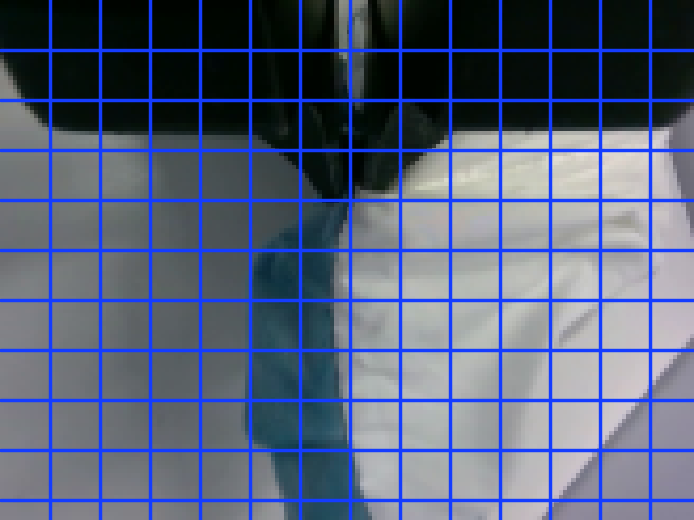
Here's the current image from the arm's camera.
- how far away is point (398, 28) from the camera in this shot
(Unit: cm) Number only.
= 6.4
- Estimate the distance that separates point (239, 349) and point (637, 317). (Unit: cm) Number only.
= 64.7
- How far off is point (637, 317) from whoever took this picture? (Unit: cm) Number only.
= 66.5
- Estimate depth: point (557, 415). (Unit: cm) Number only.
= 54.0
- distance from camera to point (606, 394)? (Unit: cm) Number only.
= 60.1
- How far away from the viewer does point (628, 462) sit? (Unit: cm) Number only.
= 56.1
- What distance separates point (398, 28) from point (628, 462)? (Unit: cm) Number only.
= 69.1
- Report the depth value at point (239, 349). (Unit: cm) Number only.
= 29.2
